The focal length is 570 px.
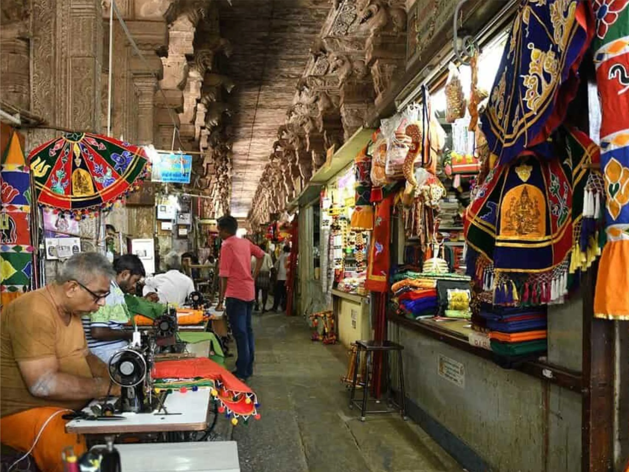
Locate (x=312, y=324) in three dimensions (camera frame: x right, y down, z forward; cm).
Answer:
(-5, 188, 1216)

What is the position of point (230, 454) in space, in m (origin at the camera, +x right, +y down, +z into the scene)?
(-0.36, 0.94, 2.46)

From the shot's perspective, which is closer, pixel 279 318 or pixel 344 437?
pixel 344 437

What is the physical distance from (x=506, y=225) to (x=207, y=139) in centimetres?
1614

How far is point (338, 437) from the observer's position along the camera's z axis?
514 cm

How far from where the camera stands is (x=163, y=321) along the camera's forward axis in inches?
176

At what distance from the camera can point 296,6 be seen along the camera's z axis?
33.8 ft

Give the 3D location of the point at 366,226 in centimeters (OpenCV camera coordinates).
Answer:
(62, -12, 674)

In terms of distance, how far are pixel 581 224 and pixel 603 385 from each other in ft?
2.54

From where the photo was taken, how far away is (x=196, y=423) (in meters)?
2.61

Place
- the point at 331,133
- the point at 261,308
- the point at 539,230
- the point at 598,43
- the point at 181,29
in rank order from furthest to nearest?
the point at 261,308, the point at 331,133, the point at 181,29, the point at 539,230, the point at 598,43

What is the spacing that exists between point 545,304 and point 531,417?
2.39 feet

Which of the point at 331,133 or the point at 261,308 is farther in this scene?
the point at 261,308

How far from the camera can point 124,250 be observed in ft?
27.0

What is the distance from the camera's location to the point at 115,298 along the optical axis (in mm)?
4098

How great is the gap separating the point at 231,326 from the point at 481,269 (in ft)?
14.5

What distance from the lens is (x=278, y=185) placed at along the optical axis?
24.6 m

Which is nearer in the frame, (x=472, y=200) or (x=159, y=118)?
(x=472, y=200)

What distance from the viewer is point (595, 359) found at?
269 cm

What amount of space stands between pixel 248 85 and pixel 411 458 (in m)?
12.6

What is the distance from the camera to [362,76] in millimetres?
9203

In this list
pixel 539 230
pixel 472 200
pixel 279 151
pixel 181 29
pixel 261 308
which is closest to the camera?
pixel 539 230

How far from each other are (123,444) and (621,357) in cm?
236
